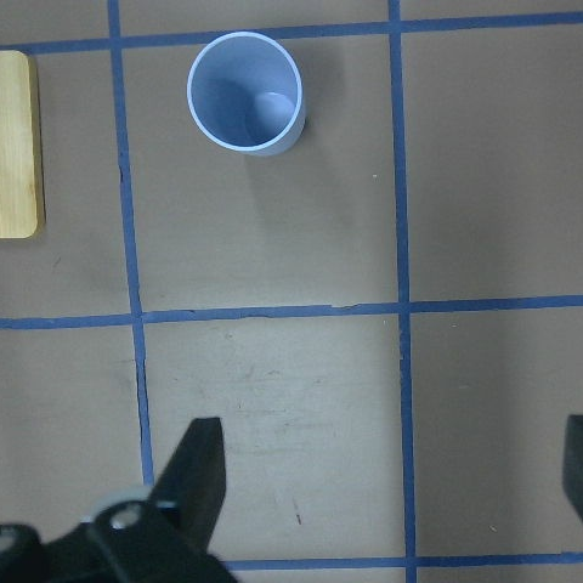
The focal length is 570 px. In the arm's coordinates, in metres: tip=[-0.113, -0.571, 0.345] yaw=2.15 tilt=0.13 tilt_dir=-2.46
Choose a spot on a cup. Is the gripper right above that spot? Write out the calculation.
Cup: pixel (247, 94)
Going straight down, the gripper lands at: (380, 303)
Offset right in the image ≈ -0.107 m
Offset up in the image ≈ 0.176 m
Image right, in the arm's axes = (cos(yaw), sin(yaw)) = (cos(2.15), sin(2.15)) = (-0.547, 0.837)
Image up, in the arm's axes = (-sin(yaw), cos(yaw)) = (-0.837, -0.547)
Move = offset right × image right + offset up × image up = -0.107 × (-0.547, 0.837) + 0.176 × (-0.837, -0.547) = (-0.089, -0.186) m
Target = tip + move = (-0.113, -0.571) + (-0.089, -0.186) = (-0.202, -0.757) m
Distance to move = √((-0.089)² + (-0.186)²) = 0.206 m
Lined up (within 0.02 m)? 0.206 ≥ 0.02, so no
